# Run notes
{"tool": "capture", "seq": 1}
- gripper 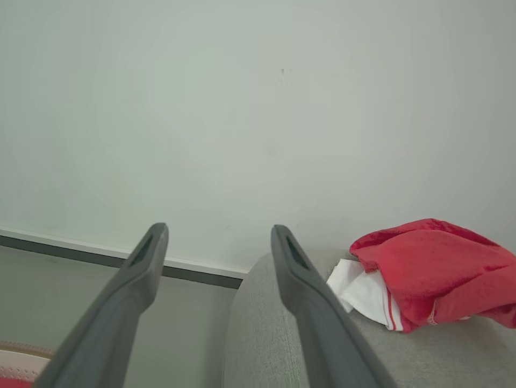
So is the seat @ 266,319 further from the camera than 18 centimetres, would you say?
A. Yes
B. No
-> A
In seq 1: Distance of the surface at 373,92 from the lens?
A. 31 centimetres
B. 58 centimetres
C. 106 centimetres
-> B
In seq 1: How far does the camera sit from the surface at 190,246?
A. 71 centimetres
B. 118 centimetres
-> A
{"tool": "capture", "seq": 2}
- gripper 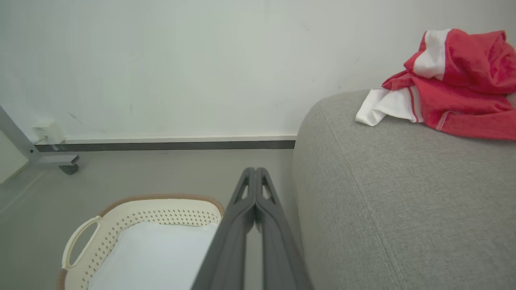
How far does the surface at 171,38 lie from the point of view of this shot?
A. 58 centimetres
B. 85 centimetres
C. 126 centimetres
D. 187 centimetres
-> A
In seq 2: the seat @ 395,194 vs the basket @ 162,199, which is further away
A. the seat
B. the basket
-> B
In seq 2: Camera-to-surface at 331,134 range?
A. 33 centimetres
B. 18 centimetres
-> A
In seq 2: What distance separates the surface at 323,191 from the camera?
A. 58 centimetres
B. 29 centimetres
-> B
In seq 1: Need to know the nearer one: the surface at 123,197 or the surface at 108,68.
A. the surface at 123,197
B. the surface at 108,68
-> B
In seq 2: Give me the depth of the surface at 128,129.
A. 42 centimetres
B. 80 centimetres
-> B
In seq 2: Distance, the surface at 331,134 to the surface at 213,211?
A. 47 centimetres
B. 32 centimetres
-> B
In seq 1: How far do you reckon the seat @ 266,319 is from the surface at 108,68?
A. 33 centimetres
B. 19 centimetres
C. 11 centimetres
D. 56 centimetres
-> D
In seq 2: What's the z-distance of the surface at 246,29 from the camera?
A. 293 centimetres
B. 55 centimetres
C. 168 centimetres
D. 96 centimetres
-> B
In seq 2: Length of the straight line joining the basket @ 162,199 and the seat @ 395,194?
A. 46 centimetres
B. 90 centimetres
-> A
